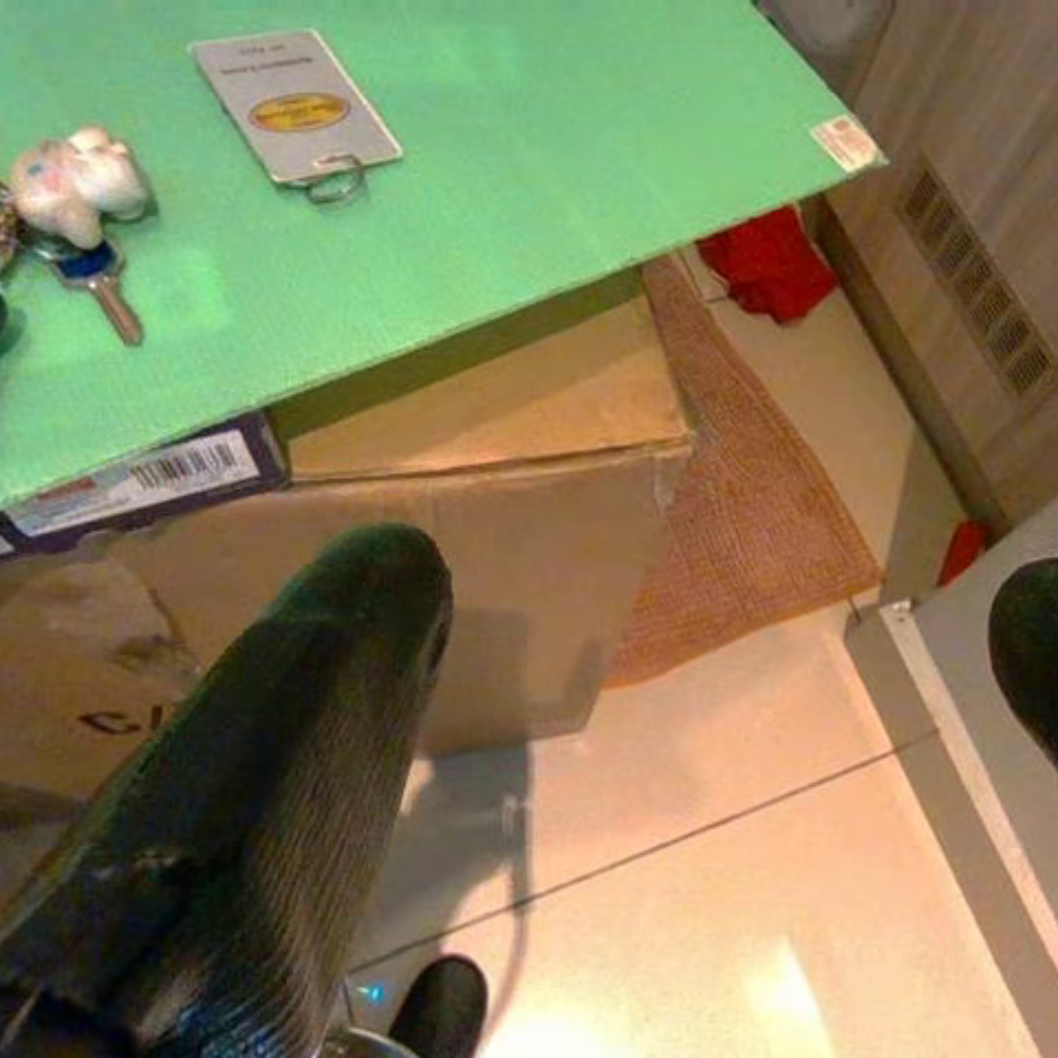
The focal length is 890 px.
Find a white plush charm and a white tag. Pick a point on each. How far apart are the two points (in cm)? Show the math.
White plush charm: at (80, 177), depth ≈ 27.8 cm
White tag: at (845, 137), depth ≈ 38.5 cm
Offset across the image ≈ 26.8 cm
Depth offset = 38.5 − 27.8 = 10.7 cm
Total distance = √(offset across the image² + depth offset²) = √(26.8² + 10.7²) = 28.9 cm
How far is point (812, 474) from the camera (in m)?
0.92
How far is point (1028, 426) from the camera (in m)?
0.81
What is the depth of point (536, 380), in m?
0.36
